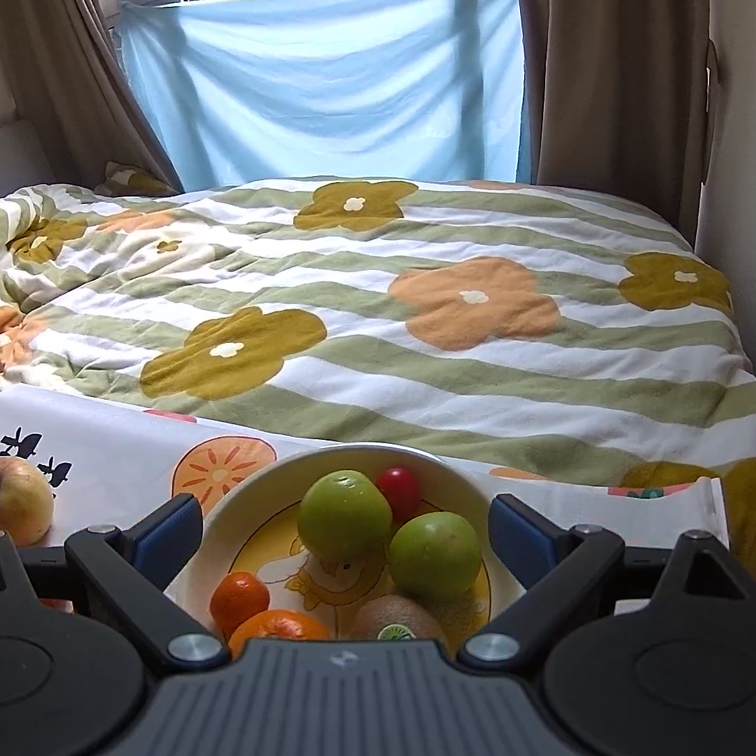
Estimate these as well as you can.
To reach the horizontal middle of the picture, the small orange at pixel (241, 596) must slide right.
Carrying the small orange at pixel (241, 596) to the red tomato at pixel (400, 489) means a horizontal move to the right in the frame.
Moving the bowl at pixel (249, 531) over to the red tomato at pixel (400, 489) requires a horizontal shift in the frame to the right.
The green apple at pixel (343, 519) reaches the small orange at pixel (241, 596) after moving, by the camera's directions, 5.7 cm left, 4.1 cm down and 2.1 cm back.
